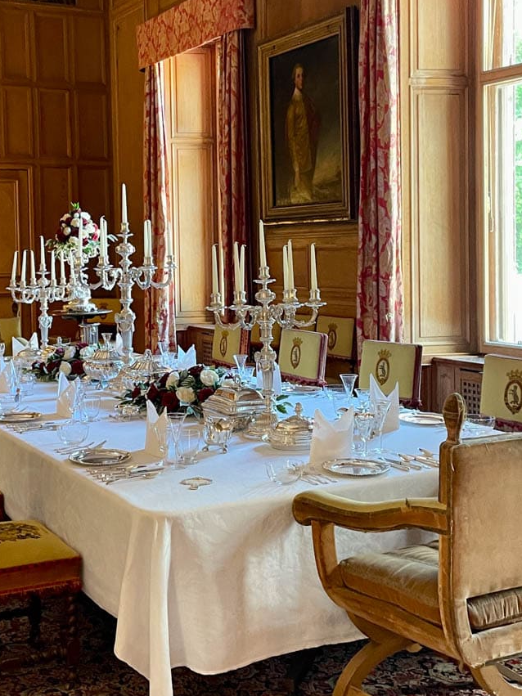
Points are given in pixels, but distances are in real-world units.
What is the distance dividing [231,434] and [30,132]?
7663 mm

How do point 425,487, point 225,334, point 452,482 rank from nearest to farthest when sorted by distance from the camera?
1. point 452,482
2. point 425,487
3. point 225,334

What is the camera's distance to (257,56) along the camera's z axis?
25.7ft

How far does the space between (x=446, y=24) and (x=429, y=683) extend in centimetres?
475

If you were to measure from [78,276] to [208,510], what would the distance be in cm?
299

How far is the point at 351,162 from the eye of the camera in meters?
6.86

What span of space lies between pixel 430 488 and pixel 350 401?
962mm

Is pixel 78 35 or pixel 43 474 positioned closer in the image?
pixel 43 474

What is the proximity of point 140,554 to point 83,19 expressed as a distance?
9.08 m

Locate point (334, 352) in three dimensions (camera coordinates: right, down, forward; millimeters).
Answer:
(515, 31, 6805)

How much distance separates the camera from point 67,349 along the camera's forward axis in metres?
5.14

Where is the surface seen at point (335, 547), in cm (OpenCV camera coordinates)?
(22, 59, 288)

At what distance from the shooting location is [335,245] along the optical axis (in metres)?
7.14

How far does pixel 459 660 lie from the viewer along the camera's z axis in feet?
8.05

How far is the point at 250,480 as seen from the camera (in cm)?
299

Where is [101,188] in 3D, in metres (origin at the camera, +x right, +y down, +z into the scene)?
(-1.85, -1.84, 10.83)

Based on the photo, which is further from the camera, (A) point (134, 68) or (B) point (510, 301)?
(A) point (134, 68)

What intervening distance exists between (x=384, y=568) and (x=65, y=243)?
4.55 metres

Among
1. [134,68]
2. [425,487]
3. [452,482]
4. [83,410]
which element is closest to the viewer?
[452,482]

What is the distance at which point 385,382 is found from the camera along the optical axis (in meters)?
5.06

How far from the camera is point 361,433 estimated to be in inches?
135

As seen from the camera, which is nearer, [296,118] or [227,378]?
[227,378]

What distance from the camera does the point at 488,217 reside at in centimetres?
653
